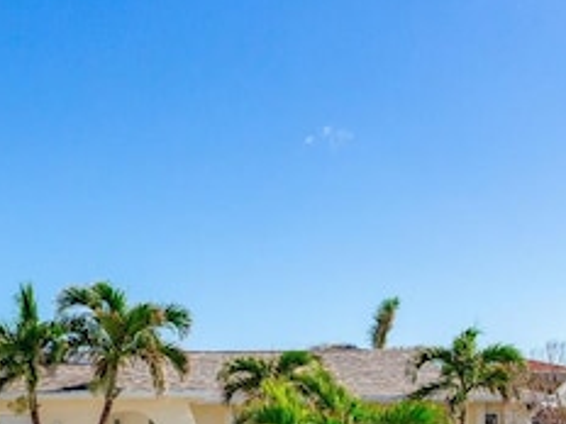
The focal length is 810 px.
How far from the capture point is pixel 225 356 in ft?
74.4

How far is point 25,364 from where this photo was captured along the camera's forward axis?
14554mm

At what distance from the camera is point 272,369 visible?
624 inches

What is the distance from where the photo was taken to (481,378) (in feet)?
60.2

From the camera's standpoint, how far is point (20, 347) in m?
14.5

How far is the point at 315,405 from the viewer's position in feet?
27.8

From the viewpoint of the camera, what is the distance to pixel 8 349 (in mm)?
14549
